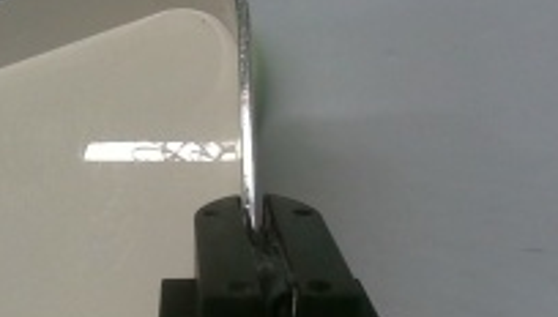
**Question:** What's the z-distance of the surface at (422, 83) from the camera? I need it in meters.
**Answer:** It's roughly 0.161m from the lens.

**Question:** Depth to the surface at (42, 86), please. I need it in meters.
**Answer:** That's 0.191m.

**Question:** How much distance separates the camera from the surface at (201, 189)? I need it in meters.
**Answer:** Somewhere near 0.159m.

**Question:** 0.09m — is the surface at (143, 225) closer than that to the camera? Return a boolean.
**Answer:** False

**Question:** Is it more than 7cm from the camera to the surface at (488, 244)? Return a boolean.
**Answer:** True

